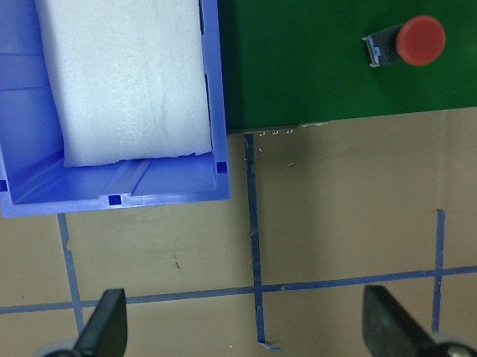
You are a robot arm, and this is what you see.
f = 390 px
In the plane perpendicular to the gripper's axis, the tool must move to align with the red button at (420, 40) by seventeen centimetres to the right and fourteen centimetres up.
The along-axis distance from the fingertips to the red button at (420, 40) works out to nineteen centimetres.
